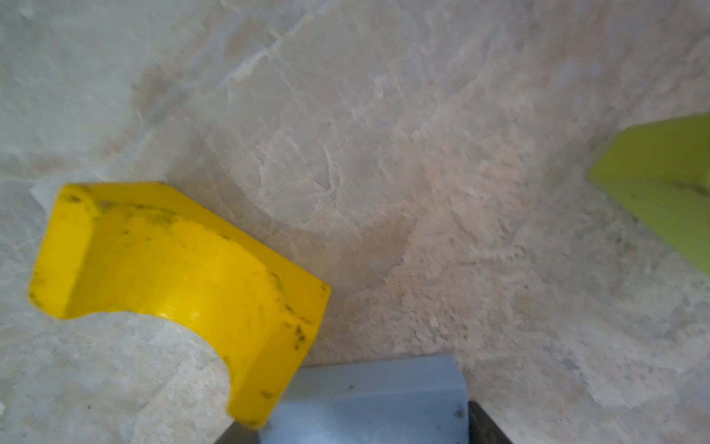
The yellow arch at (x=175, y=263) lies at roughly 75 mm from the camera.
In camera coordinates, the lime block at (x=701, y=196) has a depth of 56 mm.
Seen from the camera, the point at (x=179, y=239) lies at a depth of 74 mm.
The distance separating the blue block at (x=365, y=420) and the yellow arch at (x=175, y=263) is roughly 64 mm.
Seen from the camera, the blue block at (x=365, y=420) lies at a depth of 76 mm.
The camera is separated from the point at (x=28, y=27) by 85 mm.
